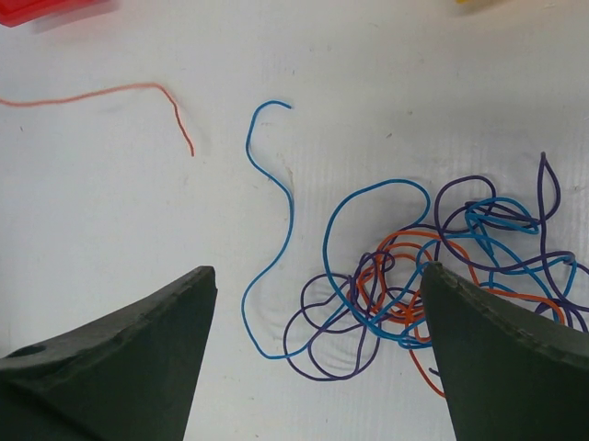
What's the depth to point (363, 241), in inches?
9.6

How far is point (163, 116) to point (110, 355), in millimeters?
273

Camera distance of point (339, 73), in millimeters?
243

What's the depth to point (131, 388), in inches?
3.4

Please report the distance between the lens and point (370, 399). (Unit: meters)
0.250

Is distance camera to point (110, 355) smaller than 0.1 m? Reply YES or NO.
YES.

